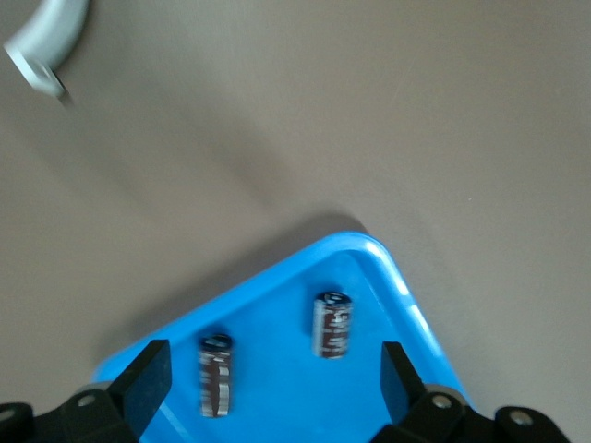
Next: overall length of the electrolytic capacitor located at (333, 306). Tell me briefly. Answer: About 5.2 cm, I think.
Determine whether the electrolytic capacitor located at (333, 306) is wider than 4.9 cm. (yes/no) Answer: No
